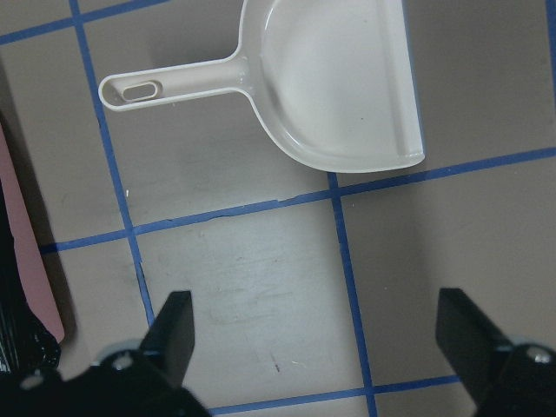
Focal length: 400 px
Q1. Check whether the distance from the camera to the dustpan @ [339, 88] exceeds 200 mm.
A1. Yes.

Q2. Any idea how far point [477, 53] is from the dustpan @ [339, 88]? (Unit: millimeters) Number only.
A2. 151

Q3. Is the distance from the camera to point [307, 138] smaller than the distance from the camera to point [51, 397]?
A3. No.

